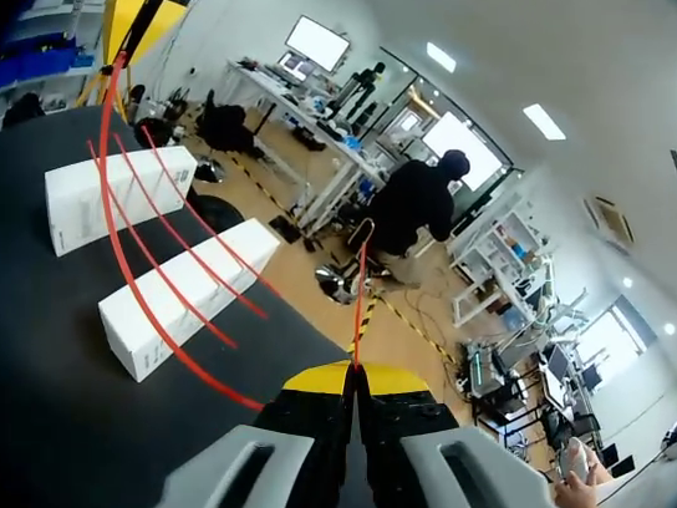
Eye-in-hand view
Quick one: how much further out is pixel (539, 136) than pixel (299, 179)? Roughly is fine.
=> Taking pixel (299, 179) as the reference, pixel (539, 136) is farther away by 0.4m.
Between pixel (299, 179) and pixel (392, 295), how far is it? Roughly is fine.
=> In the real scene, pixel (392, 295) and pixel (299, 179) are separated by 1.3m, point to point.
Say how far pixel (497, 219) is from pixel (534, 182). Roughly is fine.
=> The segment joining pixel (497, 219) and pixel (534, 182) has a length of 1.0m.
